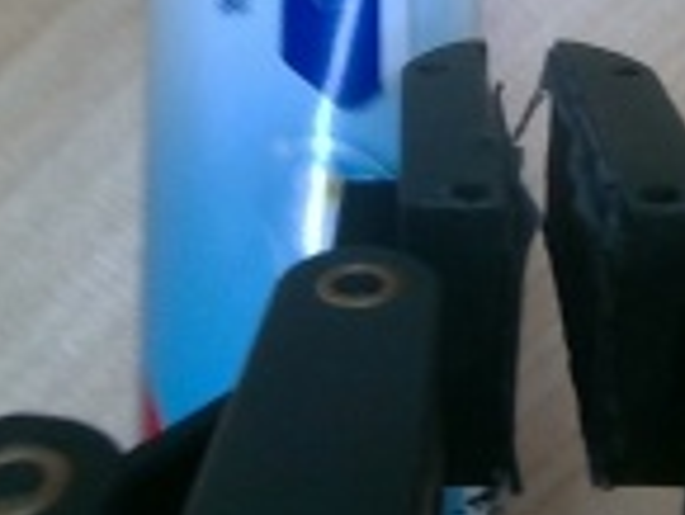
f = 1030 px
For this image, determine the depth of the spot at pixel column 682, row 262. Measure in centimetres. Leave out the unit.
8
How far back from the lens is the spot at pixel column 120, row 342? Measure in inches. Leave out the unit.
6
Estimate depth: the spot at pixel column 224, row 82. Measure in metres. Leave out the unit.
0.10
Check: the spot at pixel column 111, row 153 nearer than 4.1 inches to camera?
nope
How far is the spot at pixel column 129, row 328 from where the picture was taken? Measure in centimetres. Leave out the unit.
14
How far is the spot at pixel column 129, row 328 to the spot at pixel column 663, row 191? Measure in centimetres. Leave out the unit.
8
